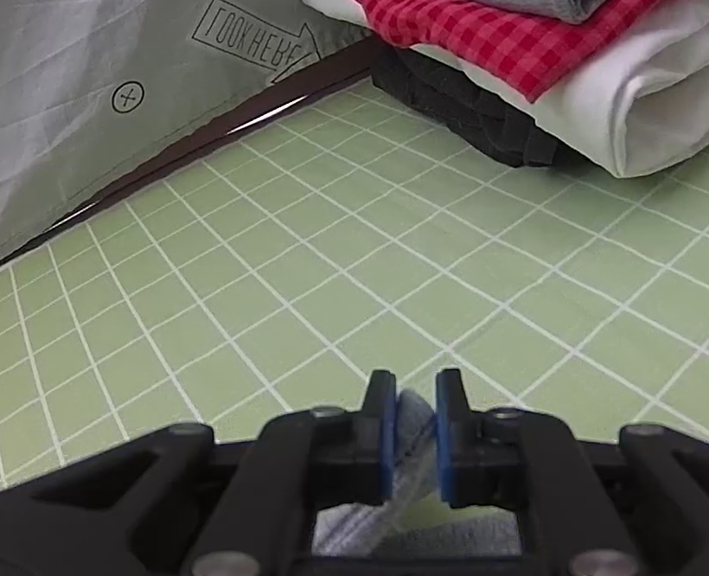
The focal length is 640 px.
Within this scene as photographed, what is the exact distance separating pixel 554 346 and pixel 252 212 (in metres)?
0.246

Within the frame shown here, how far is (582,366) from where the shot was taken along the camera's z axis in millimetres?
278

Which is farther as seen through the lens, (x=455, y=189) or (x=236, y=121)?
(x=236, y=121)

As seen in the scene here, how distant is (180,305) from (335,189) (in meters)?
0.138

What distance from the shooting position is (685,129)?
1.106 feet

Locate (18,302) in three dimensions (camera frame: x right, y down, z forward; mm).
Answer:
(-252, 16, 437)

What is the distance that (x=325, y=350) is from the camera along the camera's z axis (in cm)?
32.7

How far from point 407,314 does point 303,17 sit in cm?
33.0

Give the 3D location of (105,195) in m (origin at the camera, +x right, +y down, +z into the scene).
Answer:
(-0.212, -0.073, 0.513)

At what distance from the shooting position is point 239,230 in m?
0.438

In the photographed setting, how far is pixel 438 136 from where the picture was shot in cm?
47.5

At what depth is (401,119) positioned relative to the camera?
515mm

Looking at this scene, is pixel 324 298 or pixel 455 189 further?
pixel 455 189

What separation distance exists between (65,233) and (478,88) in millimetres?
350

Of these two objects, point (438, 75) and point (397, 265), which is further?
point (438, 75)

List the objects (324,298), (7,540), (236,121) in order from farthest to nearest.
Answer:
(236,121)
(324,298)
(7,540)

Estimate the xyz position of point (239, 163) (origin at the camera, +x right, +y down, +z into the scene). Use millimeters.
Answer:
(-95, -101, 520)

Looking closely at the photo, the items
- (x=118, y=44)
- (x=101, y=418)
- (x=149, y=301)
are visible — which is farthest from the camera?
(x=118, y=44)

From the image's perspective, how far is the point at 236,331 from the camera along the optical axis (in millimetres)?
356

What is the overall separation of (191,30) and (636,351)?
1.312 ft

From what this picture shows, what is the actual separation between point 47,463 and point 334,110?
38.3 cm

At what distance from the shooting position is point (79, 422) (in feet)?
1.070

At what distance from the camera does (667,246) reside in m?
0.321
